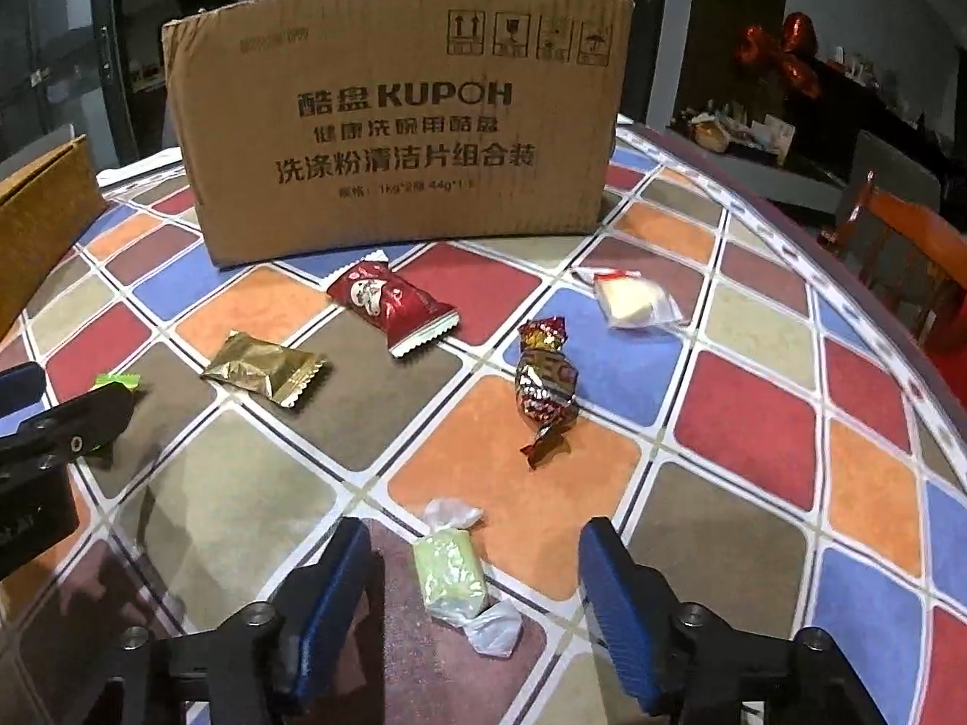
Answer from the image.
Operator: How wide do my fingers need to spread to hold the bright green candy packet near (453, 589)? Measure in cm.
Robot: around 1.7 centimetres
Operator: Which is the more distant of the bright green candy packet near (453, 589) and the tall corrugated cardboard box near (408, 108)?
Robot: the tall corrugated cardboard box
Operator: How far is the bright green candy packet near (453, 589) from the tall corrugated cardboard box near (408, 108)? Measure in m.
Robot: around 0.204 metres
